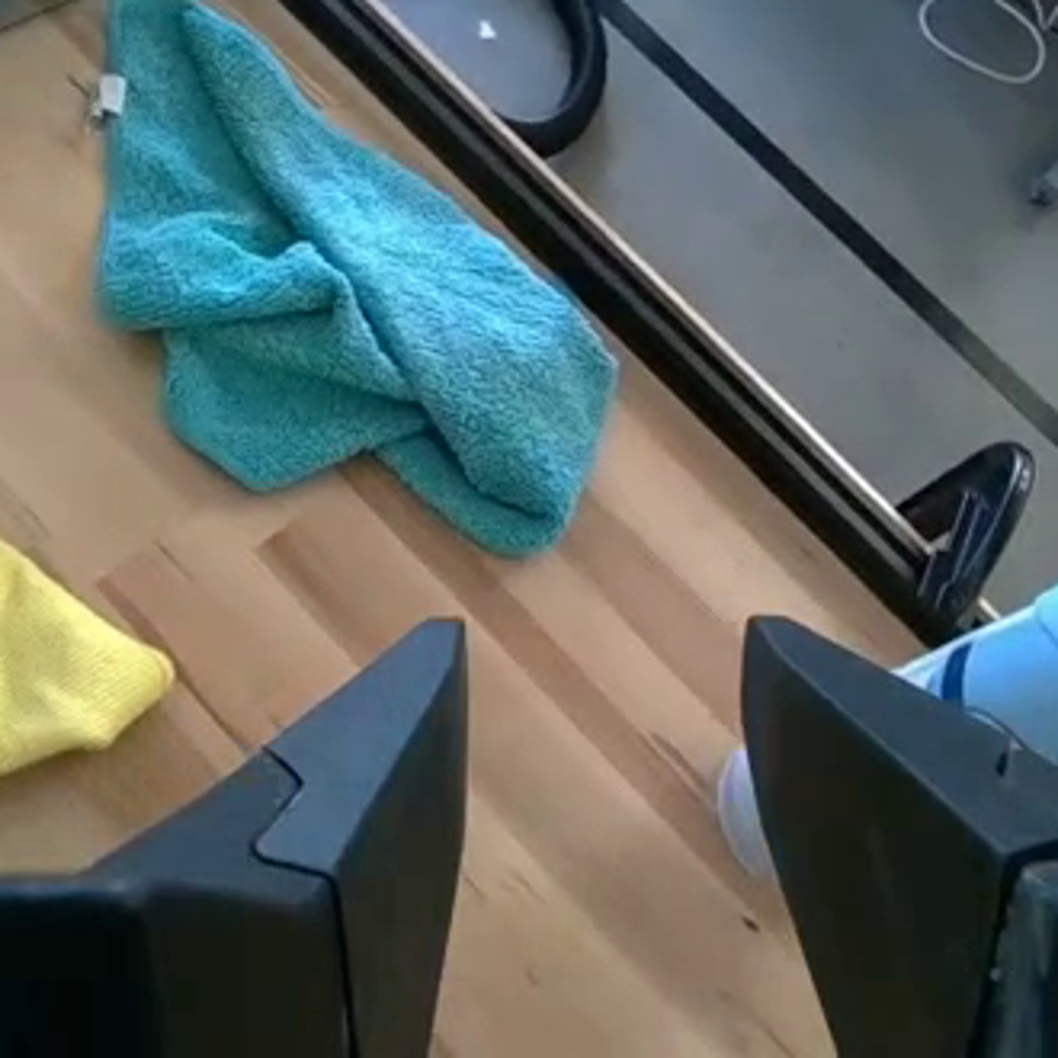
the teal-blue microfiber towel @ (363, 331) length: 9.1 inches
